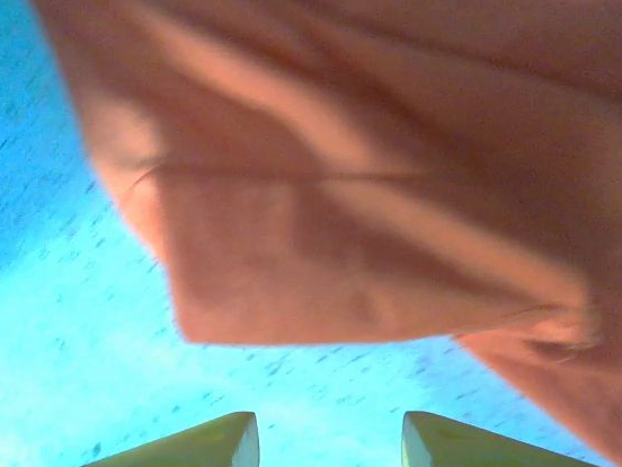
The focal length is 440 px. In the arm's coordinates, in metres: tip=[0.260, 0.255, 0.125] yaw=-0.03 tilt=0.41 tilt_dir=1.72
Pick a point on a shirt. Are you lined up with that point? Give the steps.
Shirt: pixel (412, 199)
Going straight down, the gripper lands at: (344, 352)
Gap right in the image ≈ 0.023 m
Gap up in the image ≈ 0.056 m
Image right, in the arm's axes = (cos(yaw), sin(yaw)) = (cos(-0.03), sin(-0.03)) = (1.000, -0.030)
Image up, in the arm's axes = (-sin(yaw), cos(yaw)) = (0.030, 1.000)
Move = gap right × image right + gap up × image up = 0.023 × (1.000, -0.030) + 0.056 × (0.030, 1.000) = (0.025, 0.055) m
New position = tip + move = (0.260, 0.255) + (0.025, 0.055) = (0.285, 0.310) m
Length of the move = √(0.025² + 0.055²) = 0.060 m
Lined up (within 0.02 m)? 0.060 ≥ 0.02, so no
